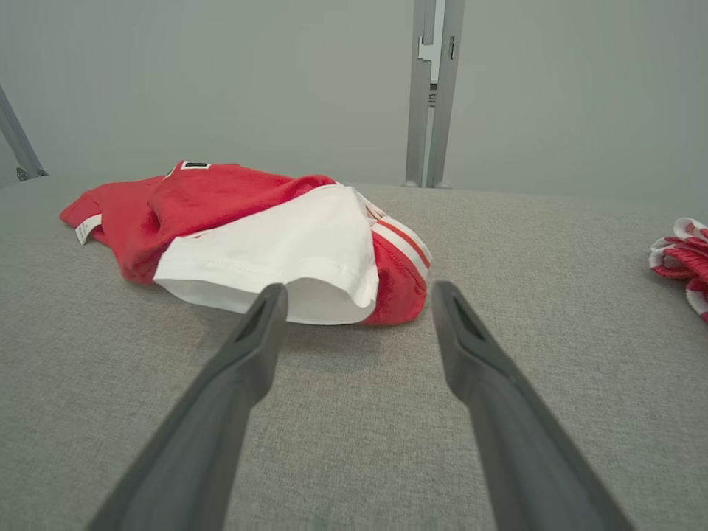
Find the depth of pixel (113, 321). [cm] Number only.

26.2

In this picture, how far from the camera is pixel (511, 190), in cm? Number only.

74.5

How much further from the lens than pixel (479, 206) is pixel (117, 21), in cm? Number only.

27.4

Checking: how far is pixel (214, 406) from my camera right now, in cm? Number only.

6.7

